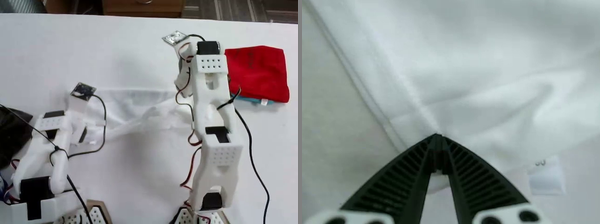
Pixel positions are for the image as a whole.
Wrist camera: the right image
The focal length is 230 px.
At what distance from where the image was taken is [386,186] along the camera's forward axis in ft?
0.282

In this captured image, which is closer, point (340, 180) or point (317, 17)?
point (317, 17)

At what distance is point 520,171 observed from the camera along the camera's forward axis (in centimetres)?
12.7

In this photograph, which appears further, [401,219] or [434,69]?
[434,69]

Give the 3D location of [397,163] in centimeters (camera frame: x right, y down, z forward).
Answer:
(-2.3, 2.1, 9.9)

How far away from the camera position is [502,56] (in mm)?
113

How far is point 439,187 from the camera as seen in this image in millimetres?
134

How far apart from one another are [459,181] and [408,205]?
0.80 inches

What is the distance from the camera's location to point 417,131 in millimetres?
128

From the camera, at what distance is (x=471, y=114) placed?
0.125 meters

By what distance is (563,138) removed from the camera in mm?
121

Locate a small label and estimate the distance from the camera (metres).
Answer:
(544, 174), 0.126 metres

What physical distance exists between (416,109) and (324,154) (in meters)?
0.058

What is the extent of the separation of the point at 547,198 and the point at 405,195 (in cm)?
8.4

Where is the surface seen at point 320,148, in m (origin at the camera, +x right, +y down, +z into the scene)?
(-0.072, 0.020, 0.131)

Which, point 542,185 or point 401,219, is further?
point 542,185

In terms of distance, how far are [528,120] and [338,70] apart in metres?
0.101

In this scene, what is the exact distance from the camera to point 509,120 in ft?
0.415
